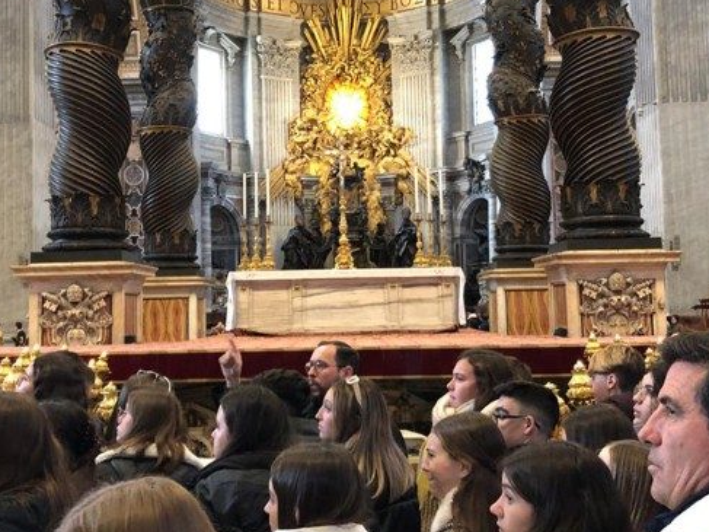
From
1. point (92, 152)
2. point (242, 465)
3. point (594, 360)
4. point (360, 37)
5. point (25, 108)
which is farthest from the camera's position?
point (360, 37)

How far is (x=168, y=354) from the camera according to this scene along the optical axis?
5879 millimetres

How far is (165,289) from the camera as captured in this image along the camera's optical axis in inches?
389

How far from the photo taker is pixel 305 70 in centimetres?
2945

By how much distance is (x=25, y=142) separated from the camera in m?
17.0

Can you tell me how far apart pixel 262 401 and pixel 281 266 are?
23352mm

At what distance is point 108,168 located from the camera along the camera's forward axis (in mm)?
7023

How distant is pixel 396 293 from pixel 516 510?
7949 mm

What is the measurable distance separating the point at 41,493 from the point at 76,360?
210 cm

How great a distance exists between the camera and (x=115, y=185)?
715 centimetres

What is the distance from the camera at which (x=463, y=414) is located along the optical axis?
2789 millimetres

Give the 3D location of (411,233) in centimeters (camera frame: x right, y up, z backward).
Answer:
(149, 84, -2453)

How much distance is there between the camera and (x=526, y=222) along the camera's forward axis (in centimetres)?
1097

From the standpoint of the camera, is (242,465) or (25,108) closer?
(242,465)

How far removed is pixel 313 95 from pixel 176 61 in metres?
18.9

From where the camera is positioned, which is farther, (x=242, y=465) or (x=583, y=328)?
(x=583, y=328)

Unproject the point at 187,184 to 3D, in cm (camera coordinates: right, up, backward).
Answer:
(-192, 94, -1060)

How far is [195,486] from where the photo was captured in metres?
2.93

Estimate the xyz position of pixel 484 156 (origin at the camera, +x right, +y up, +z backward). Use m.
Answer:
(3.73, 3.15, -26.91)

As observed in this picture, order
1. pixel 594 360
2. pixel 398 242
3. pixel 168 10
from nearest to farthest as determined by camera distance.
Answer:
pixel 594 360, pixel 168 10, pixel 398 242

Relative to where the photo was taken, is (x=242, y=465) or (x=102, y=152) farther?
(x=102, y=152)

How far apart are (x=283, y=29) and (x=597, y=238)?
78.3ft

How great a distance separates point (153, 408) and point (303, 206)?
24.7 m
